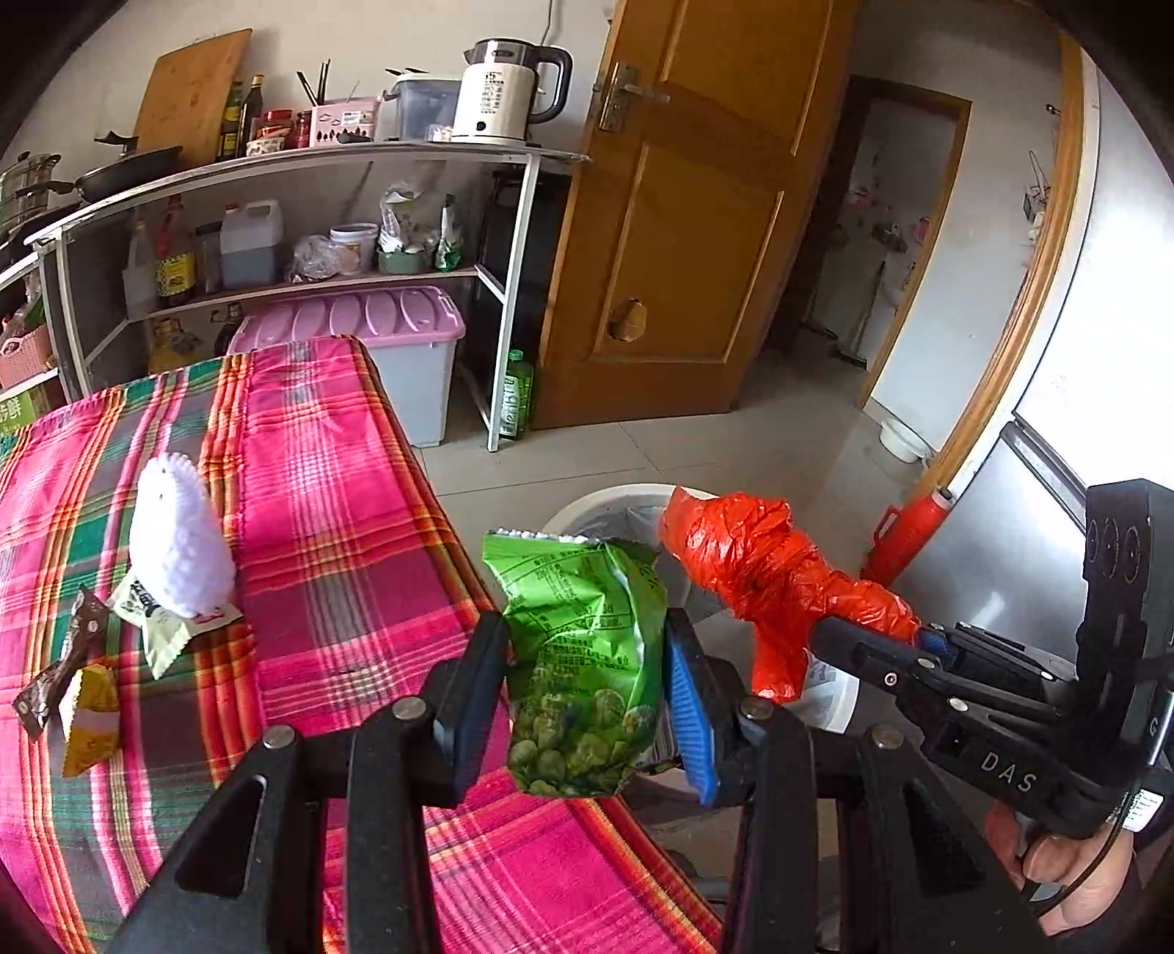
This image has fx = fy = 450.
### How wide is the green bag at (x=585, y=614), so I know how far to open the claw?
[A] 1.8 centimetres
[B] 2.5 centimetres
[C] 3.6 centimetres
[C] 3.6 centimetres

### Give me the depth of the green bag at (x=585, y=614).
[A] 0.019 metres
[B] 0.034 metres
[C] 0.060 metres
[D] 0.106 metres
[D] 0.106 metres

